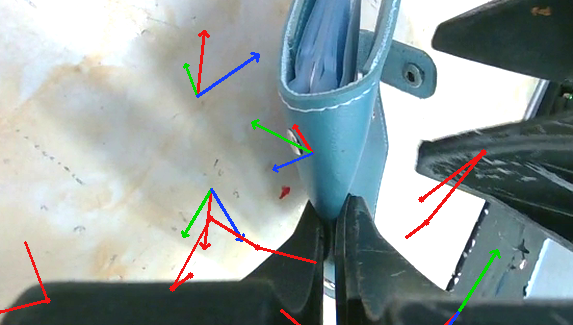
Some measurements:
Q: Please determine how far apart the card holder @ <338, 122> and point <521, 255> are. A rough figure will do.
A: about 12 inches
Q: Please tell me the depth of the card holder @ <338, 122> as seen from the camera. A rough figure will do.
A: about 4 inches
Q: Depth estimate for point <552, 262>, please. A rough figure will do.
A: about 16 inches
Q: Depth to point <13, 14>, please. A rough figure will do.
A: about 5 inches
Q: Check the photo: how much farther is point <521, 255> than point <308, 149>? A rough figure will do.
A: about 9 inches
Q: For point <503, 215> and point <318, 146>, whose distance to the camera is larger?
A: point <503, 215>
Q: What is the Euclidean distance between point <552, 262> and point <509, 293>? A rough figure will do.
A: about 4 inches
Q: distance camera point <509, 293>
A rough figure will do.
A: about 14 inches
